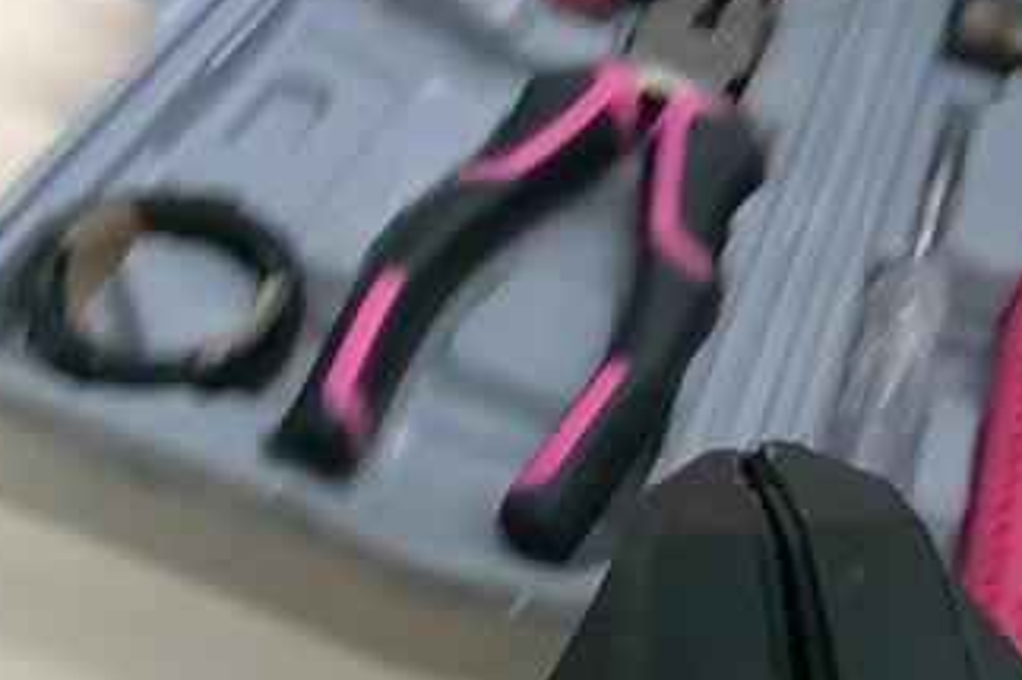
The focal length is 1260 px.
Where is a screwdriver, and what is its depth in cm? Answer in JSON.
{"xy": [890, 384], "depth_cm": 20.6}
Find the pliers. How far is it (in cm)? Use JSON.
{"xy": [666, 90], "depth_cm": 24.0}
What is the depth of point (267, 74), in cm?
22.8
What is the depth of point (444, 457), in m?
0.189
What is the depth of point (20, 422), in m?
0.182
